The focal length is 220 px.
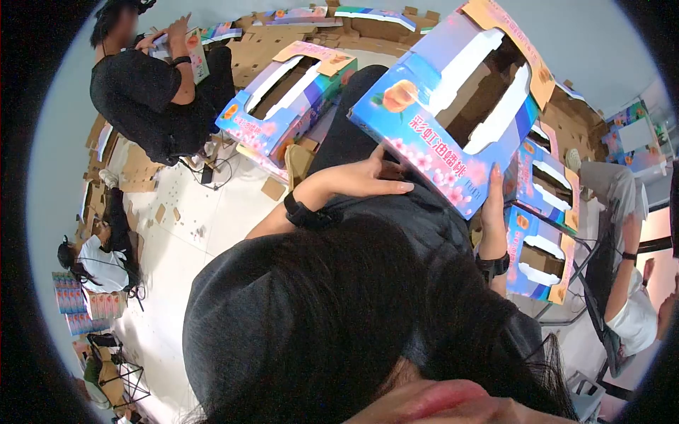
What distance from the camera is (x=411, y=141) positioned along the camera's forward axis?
0.278 meters

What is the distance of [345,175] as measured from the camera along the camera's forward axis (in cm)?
30.9

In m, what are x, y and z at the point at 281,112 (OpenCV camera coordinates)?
(-0.194, -0.250, 0.491)

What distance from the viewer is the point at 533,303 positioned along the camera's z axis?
83.1 centimetres

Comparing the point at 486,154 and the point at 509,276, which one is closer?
the point at 486,154

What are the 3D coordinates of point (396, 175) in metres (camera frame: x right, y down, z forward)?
(0.073, -0.065, 0.399)

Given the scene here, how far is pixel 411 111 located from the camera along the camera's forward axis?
26.3 cm

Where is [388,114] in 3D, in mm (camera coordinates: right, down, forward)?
(41, -125, 263)

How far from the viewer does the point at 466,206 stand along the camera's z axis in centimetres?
31.5

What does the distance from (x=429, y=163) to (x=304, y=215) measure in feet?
0.645

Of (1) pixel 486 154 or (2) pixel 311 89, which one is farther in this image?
(2) pixel 311 89

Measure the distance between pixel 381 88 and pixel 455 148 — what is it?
134mm

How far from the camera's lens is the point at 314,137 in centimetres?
59.9

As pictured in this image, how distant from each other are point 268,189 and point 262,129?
1.676 feet

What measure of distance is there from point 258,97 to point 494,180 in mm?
613

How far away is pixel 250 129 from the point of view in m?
0.486

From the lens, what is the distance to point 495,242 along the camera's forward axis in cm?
31.5

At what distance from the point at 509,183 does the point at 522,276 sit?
31.1cm

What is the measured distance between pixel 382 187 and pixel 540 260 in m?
1.009

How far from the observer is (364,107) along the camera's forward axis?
0.256 m
